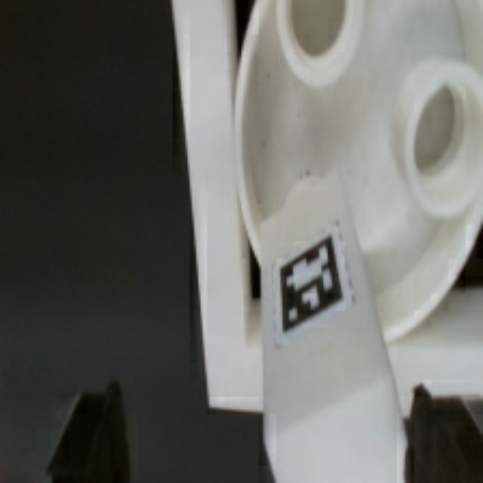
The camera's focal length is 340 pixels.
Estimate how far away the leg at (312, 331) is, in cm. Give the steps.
Real size: about 3.6 cm
Endpoints: (264, 335), (380, 327)
Size in the image = sqrt((380 - 264)^2 + (335 - 327)^2) = 116 px
Depth = focal length * real size / size in the image = 340 * 3.6 / 116 = 10.6 cm
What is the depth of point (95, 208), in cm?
18.6
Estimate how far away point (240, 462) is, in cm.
20.8
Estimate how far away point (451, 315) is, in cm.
15.4
